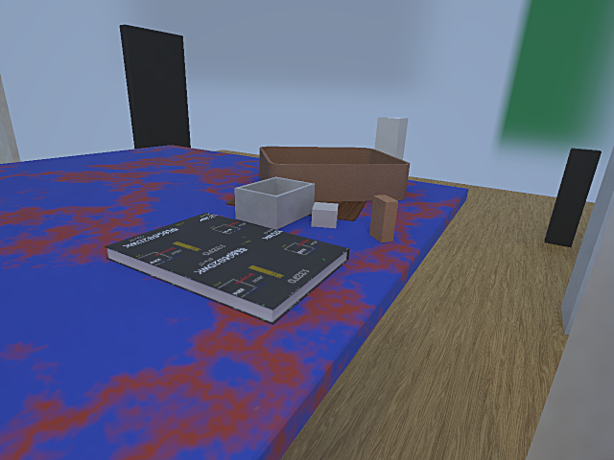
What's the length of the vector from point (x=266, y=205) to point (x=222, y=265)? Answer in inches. 6.2
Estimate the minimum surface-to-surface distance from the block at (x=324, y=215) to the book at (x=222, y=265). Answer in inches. 3.0
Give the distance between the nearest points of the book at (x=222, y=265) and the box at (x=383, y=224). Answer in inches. 2.9
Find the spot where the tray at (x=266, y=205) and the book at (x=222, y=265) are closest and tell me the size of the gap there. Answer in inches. 1.1
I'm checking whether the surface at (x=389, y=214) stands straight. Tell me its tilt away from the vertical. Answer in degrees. 0
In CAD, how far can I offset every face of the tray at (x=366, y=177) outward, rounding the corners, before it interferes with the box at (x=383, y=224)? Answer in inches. 6.3
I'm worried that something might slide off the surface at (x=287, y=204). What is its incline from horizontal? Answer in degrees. 90
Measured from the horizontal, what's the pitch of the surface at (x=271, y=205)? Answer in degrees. 90
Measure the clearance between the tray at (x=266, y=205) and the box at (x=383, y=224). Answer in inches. 4.4
